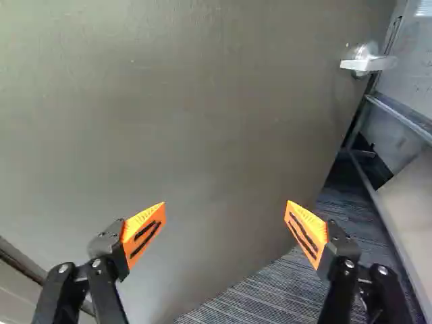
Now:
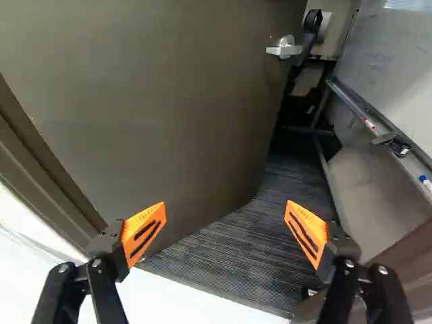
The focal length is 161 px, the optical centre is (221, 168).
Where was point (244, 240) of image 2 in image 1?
[281, 308]
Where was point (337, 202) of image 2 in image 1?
[403, 251]
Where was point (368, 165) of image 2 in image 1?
out of view
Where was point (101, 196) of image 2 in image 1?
hidden
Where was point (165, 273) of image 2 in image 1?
out of view
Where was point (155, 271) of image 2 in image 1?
out of view
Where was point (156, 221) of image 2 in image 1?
on the gripper
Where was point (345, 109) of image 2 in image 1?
[389, 126]
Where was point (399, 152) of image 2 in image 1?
out of view
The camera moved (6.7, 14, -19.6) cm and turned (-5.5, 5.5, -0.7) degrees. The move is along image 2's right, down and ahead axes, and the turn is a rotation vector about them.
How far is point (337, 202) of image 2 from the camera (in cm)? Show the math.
In image 1: (403, 251)
Lens distortion: too large to triangulate
Depth ≈ 123.2 cm
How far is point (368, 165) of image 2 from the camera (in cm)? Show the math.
In image 1: out of view, so can't triangulate
Depth ≈ 110.2 cm
